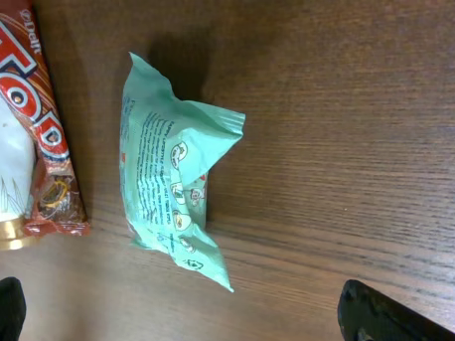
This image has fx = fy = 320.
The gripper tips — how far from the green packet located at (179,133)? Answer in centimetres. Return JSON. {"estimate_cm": 6.6}
